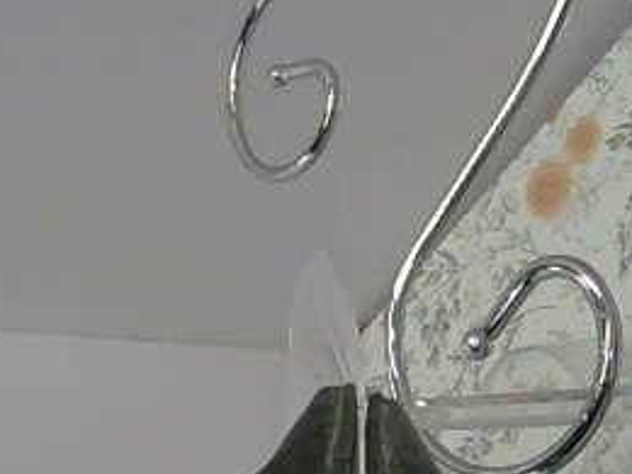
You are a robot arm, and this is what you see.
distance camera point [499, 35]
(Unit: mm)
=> 587
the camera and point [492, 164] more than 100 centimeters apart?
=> No
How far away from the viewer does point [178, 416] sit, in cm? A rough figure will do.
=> 70
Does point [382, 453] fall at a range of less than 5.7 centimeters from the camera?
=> No
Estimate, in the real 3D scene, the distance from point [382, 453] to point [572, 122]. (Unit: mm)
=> 538
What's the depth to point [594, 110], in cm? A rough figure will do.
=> 60
